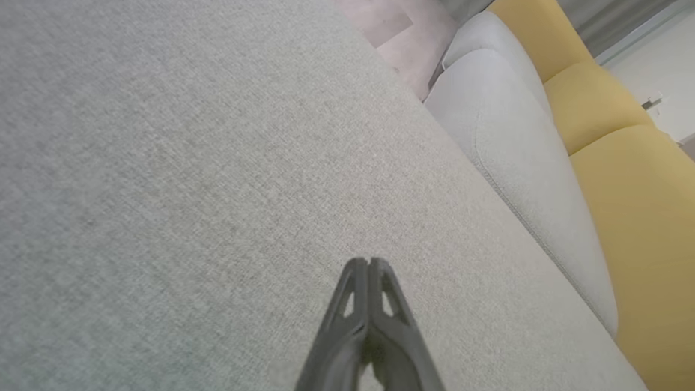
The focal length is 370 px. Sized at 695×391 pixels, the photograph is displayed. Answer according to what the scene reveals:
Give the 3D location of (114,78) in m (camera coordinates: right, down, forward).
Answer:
(-0.098, -0.049, 0.162)

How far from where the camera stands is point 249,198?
173 mm

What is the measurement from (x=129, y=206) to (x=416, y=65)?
183.8 centimetres

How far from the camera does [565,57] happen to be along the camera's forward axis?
242.6 centimetres

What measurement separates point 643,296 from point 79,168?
104.2 cm

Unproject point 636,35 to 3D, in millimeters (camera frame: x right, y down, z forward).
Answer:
(2266, -1264, 2838)

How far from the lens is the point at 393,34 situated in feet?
6.011

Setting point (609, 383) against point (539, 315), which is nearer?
point (539, 315)

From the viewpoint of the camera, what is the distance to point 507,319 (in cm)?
26.4

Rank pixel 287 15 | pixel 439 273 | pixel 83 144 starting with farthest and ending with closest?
pixel 287 15, pixel 439 273, pixel 83 144

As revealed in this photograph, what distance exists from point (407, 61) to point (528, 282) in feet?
5.263

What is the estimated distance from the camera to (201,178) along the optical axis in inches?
6.42

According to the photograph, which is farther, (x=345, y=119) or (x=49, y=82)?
(x=345, y=119)

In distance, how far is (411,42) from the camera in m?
1.976

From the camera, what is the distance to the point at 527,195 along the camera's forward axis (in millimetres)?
644

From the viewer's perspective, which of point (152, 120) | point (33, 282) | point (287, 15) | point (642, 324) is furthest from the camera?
point (642, 324)

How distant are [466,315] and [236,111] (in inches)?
7.33

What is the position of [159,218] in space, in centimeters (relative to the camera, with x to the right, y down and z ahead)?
(-7.2, 0.9, 14.3)

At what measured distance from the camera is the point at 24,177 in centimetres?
12.3

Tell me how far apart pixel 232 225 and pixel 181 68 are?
8.7cm

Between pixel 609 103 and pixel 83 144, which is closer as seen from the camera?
pixel 83 144

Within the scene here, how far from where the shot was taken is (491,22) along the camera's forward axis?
7.006 ft

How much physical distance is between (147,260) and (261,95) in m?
0.118
